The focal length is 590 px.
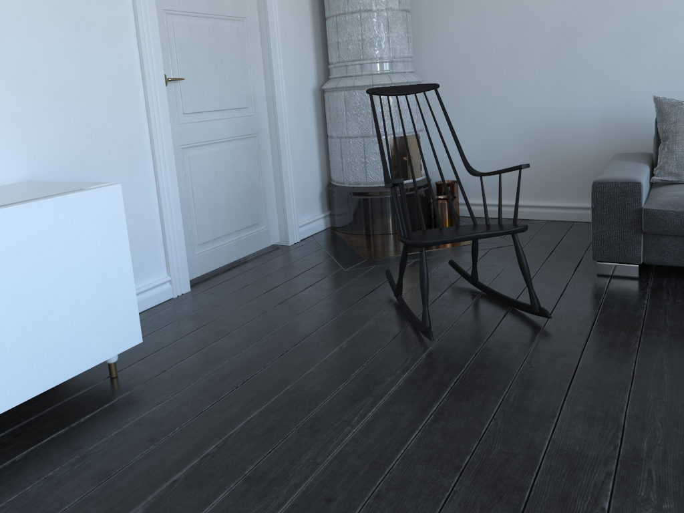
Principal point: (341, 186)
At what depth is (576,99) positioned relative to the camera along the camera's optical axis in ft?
12.8

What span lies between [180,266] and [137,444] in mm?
1404

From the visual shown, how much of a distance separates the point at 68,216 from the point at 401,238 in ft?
4.29

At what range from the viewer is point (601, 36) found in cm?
375

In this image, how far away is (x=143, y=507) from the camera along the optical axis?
149 centimetres

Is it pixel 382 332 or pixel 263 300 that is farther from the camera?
pixel 263 300

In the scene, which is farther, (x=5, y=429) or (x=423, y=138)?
(x=423, y=138)

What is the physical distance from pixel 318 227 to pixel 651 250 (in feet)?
7.26

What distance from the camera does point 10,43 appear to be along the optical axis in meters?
2.34

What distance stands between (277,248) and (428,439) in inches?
92.9

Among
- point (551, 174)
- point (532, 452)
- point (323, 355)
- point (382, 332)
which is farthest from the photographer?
point (551, 174)

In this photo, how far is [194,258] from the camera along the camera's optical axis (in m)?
3.31

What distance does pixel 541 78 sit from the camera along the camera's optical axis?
157 inches

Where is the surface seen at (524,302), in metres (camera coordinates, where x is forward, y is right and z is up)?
(2.51, 0.78, -0.50)

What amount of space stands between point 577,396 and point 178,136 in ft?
7.55

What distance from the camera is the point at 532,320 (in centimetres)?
245

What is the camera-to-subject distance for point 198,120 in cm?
332

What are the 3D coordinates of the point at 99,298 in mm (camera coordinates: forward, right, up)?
(2063, -852, -392)

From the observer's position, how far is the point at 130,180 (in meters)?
2.85

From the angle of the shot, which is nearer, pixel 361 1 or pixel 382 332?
pixel 382 332

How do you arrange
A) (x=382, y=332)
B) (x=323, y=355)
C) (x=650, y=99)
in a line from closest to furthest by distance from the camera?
(x=323, y=355), (x=382, y=332), (x=650, y=99)

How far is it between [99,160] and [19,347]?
1.08 metres

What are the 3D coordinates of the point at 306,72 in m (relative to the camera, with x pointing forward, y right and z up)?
(4.14, -0.25, 0.80)
